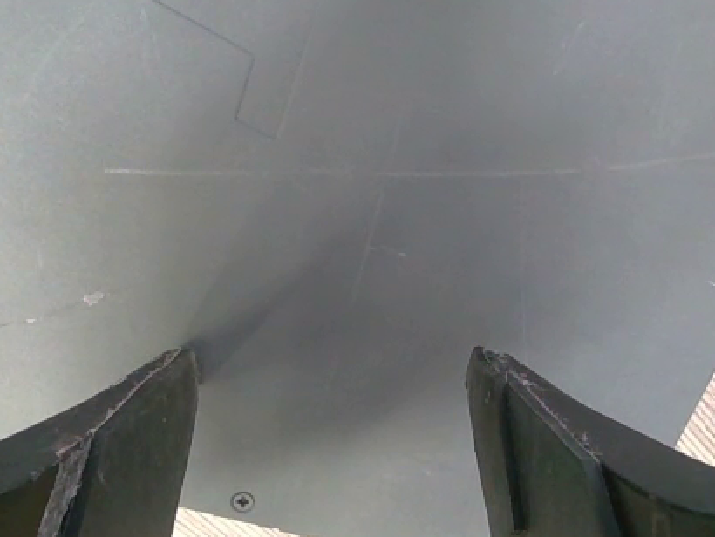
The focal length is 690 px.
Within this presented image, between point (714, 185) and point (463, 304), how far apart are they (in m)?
0.062

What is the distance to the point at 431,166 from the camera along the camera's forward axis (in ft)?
0.479

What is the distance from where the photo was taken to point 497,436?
13.3 cm

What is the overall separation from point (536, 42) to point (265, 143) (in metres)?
0.059

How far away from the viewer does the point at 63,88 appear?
0.133 meters

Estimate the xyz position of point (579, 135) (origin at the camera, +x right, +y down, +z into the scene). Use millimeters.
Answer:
(48, -29, 148)

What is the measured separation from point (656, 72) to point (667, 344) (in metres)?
0.063

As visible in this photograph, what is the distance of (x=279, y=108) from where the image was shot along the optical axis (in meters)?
0.139

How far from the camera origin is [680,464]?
3.31 inches

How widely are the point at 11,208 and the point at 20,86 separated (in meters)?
0.025

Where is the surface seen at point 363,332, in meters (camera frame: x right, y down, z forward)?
(0.001, 0.014, 0.155)

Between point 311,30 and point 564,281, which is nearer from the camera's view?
point 311,30

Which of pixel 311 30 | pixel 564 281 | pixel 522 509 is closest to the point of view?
pixel 522 509

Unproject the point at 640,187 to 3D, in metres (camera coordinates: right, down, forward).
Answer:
(0.063, -0.018, 0.152)

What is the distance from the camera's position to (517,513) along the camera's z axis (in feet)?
0.387

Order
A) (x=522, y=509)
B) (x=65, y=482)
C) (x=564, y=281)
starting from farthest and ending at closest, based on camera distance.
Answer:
1. (x=564, y=281)
2. (x=522, y=509)
3. (x=65, y=482)

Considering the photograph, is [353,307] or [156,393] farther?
[353,307]

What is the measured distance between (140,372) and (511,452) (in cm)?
7.0

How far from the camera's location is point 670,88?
147 millimetres

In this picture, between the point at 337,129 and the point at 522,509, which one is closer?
the point at 522,509

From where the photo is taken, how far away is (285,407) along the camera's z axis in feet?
0.520

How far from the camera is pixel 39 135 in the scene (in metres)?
0.135
